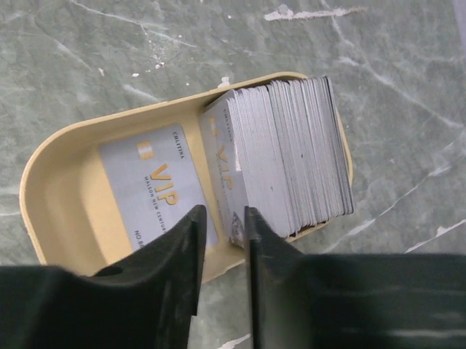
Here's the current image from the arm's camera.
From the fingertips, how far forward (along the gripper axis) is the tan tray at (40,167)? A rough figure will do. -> 0.02 m.
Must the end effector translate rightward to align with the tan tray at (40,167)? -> Nope.
